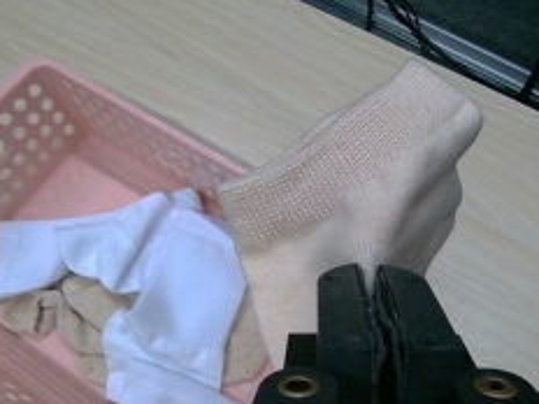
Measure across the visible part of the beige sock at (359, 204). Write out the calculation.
Actual size: about 7.9 cm
Edge pixels: (248, 278), (479, 125)
Size in the image = sqrt((479 - 248)^2 + (278 - 125)^2) = 277 px
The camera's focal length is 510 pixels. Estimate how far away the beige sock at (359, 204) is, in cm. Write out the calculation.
Distance = focal length * actual size / size in the image = 510 * 7.9 / 277 = 14.5 cm
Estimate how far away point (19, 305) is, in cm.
37.4
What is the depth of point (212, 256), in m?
0.37
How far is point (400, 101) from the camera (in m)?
0.14
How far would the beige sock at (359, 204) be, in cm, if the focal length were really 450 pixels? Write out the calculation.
Distance = focal length * actual size / size in the image = 450 * 7.9 / 277 = 12.8 cm
